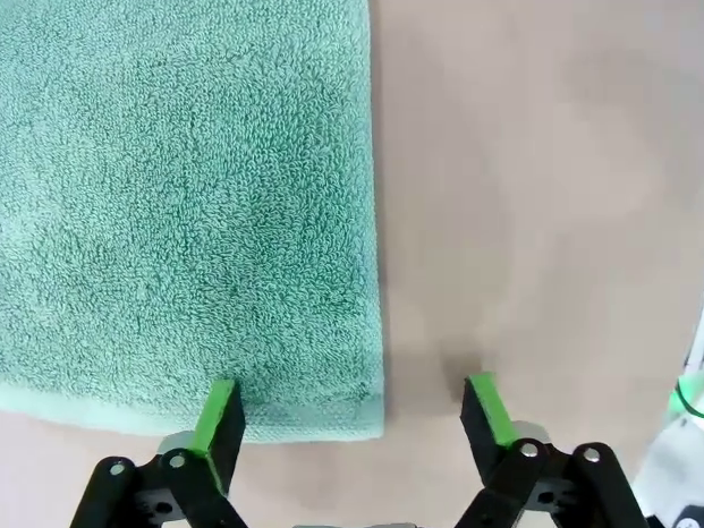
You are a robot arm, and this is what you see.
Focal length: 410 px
> What's the depth to the surface at (136, 351)? Measure in m.
~0.143 meters.
> Report the depth value at the surface at (111, 51). Measure in m.
~0.109 meters.
> The surface at (441, 483) is it farther from camera than the surface at (14, 209)?
Yes.
> Give the depth of the surface at (346, 522) relative to the camera. Measure in m.
~0.172 meters.
